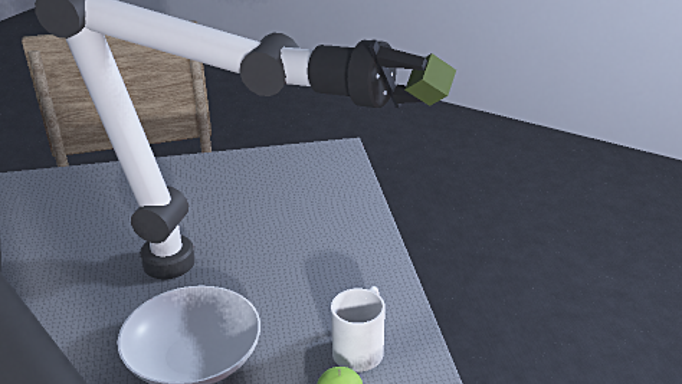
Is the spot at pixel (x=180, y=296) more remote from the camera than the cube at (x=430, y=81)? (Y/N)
Y
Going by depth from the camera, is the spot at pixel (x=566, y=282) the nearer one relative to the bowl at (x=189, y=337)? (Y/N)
N
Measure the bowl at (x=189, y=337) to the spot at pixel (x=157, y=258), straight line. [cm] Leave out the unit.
15.9
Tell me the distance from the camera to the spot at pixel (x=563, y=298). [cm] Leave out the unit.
237.7
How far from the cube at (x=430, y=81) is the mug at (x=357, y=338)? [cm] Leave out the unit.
34.7
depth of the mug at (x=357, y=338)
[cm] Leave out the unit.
100.9
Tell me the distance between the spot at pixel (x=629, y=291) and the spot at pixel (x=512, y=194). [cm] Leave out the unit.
61.7
